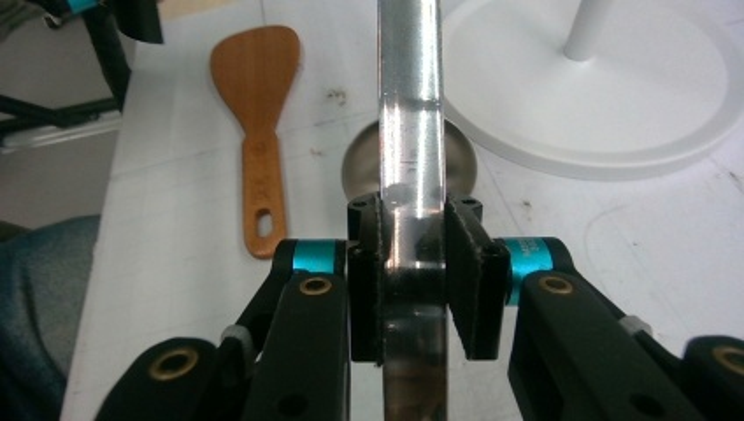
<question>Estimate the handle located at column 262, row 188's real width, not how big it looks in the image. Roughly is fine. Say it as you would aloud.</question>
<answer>one inch</answer>
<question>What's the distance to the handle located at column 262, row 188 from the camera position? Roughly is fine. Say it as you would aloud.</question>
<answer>nine inches</answer>
